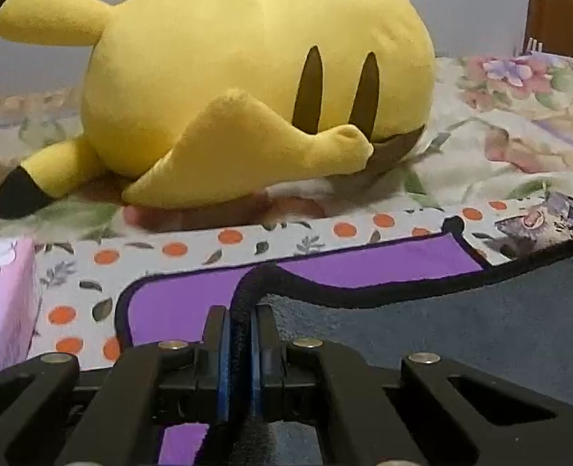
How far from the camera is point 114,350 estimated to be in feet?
1.095

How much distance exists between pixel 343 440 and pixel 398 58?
51.0cm

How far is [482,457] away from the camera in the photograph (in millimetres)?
65

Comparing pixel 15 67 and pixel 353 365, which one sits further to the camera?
pixel 15 67

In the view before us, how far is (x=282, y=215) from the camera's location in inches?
20.52

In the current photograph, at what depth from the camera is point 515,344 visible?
223 mm

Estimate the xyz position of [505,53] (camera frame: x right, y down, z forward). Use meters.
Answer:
(0.825, -0.650, 1.797)

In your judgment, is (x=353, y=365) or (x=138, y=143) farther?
(x=138, y=143)

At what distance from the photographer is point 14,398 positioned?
3.19 inches

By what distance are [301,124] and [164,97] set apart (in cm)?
14.3

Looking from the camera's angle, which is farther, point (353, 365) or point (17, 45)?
point (17, 45)

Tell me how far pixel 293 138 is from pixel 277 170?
3.4 centimetres

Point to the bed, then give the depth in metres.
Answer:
(528, 143), 0.717 metres

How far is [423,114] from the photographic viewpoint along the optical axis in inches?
22.52

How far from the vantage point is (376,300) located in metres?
0.206

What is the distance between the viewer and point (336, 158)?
506 mm

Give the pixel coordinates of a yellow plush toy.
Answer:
[240, 85]

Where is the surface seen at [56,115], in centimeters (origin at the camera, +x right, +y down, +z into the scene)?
(-33.7, -17.0, 72.2)

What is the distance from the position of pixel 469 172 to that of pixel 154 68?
394 mm

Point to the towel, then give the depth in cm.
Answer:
(492,323), 22.3 cm
